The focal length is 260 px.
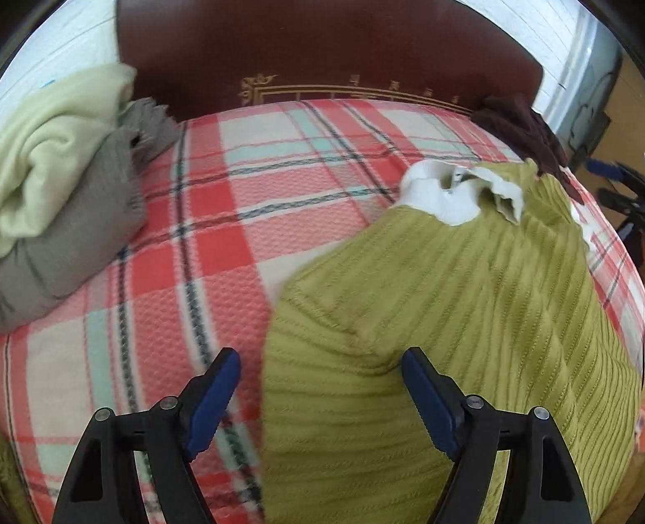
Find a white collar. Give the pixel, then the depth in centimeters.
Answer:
(440, 194), 16.8 centimeters

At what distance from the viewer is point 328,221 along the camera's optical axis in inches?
6.39

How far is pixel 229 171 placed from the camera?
7.16 inches

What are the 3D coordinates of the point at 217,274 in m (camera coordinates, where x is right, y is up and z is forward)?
(-0.058, -0.006, 0.133)

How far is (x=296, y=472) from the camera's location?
78mm

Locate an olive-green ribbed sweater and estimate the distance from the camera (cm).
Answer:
(465,302), 12.6 cm

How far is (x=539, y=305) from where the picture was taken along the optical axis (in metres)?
0.12

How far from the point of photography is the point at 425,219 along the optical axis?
0.16 meters

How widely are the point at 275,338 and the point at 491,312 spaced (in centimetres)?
12.3

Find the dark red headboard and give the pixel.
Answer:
(320,45)

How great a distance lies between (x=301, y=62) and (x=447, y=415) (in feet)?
1.24

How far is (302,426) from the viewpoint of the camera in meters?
0.09

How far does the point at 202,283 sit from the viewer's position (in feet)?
0.42

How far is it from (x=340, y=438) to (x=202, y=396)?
58 millimetres

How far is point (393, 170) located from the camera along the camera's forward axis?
210 mm

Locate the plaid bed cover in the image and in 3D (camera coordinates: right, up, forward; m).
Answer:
[204, 248], at (-0.070, 0.009, 0.141)

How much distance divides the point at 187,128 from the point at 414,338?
0.29m

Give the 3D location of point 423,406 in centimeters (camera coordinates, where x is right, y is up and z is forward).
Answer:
(3.8, -5.3, 7.9)

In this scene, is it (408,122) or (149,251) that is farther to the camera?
(408,122)

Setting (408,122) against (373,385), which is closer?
(373,385)

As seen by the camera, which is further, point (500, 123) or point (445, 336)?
point (500, 123)
